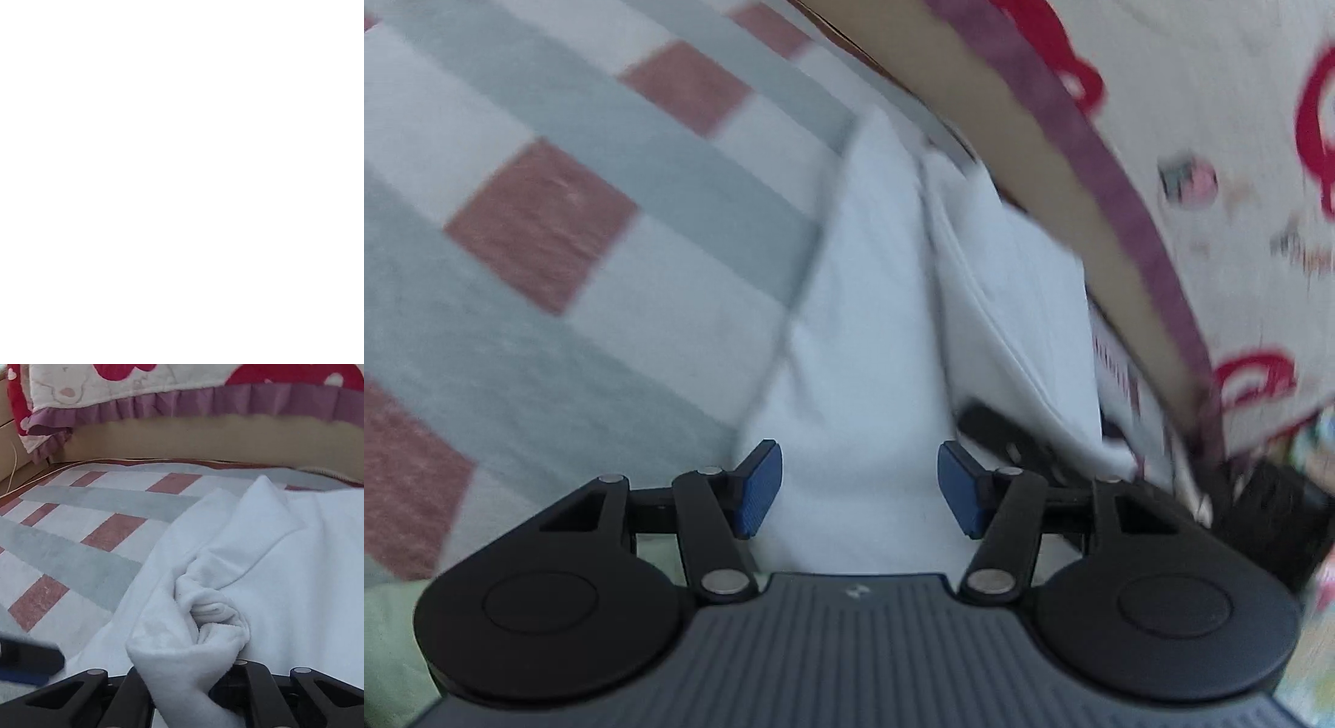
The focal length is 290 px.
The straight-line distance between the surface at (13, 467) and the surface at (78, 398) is 352 mm.
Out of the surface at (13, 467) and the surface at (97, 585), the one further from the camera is the surface at (13, 467).
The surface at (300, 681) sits 74 mm from the camera.
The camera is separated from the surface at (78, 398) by 539 mm.
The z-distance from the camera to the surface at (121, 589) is 270 mm.
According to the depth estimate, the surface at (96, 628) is 238 mm from the camera.
